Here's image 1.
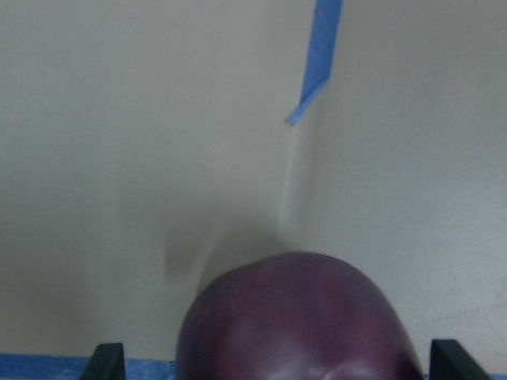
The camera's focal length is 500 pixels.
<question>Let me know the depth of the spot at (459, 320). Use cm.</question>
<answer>21.8 cm.</answer>
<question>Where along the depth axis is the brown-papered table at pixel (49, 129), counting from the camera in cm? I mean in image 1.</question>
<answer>16.9 cm.</answer>
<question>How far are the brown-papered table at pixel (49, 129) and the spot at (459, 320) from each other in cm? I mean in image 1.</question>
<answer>18.2 cm.</answer>
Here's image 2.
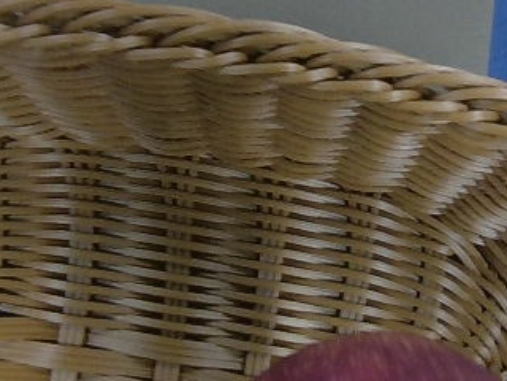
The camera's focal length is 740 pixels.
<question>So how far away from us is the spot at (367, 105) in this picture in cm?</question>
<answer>20.9 cm.</answer>
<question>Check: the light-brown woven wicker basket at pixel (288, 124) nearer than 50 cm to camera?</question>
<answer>Yes.</answer>
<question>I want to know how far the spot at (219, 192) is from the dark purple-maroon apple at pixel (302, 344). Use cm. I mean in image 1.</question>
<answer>6.7 cm.</answer>
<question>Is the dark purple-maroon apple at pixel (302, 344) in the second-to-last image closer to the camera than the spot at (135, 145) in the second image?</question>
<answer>Yes.</answer>
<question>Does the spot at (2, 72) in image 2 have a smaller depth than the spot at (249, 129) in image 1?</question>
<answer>No.</answer>
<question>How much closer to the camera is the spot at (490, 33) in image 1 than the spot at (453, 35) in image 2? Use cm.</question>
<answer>7.6 cm.</answer>
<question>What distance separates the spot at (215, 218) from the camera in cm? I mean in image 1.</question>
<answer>18.8 cm.</answer>
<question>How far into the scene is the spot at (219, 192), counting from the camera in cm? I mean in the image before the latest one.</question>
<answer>18.6 cm.</answer>
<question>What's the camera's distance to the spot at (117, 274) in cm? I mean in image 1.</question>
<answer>18.3 cm.</answer>
